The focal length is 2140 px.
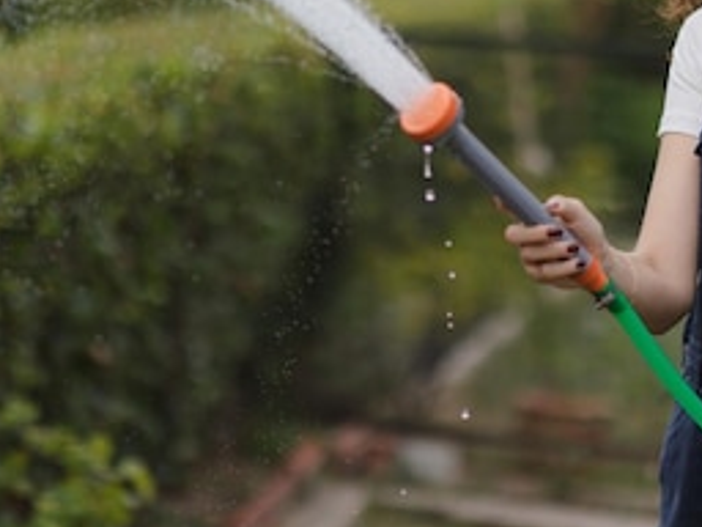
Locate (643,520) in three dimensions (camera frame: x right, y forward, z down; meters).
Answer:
(0.90, 6.63, 0.79)

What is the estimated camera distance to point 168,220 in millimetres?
5850

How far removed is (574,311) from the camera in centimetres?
775

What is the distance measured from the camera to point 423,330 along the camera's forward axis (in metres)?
8.20

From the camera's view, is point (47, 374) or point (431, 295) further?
point (431, 295)

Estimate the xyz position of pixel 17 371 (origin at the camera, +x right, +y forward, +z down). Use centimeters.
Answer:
(-76, 494, 25)

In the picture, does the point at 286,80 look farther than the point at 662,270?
Yes

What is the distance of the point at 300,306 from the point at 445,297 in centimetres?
59

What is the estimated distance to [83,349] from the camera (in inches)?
216

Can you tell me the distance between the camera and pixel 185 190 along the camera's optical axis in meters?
5.96

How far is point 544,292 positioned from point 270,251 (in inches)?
52.4

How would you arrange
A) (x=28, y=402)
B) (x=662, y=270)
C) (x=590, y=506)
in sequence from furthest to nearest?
(x=590, y=506), (x=28, y=402), (x=662, y=270)

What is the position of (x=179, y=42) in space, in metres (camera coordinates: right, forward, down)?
(-0.49, 6.13, -0.63)

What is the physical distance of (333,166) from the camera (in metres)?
7.57

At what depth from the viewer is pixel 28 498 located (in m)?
5.22

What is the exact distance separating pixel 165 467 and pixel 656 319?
386 cm

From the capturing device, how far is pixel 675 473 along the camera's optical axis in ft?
8.64

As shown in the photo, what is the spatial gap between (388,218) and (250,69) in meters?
1.38

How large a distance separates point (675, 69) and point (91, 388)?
3161 millimetres

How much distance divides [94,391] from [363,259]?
2.11 meters

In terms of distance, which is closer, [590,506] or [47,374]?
[47,374]

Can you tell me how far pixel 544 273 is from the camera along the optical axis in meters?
2.51

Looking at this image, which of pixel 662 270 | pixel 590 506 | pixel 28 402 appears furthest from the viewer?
pixel 590 506
